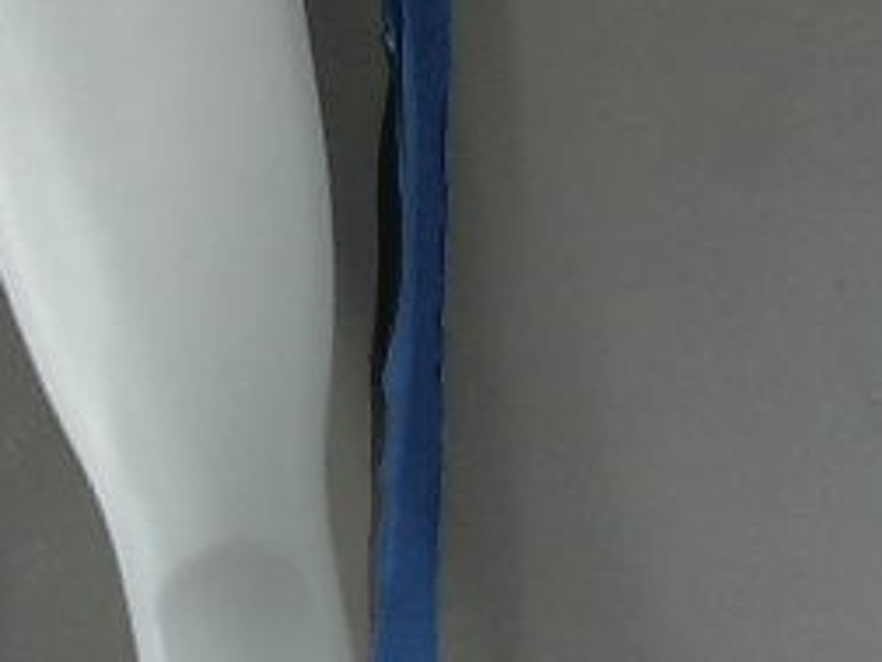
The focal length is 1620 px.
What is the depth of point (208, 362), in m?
0.172
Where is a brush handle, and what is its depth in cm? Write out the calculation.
Location: (127, 187)
Endpoints: (29, 346), (334, 285)
Apparent size = sqrt((334 - 29)^2 + (346 - 285)^2) = 311 px
True size: about 3.4 cm
Depth = focal length * true size / apparent size = 1620 * 3.4 / 311 = 17.7 cm
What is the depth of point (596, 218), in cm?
23.2
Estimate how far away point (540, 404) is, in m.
0.235
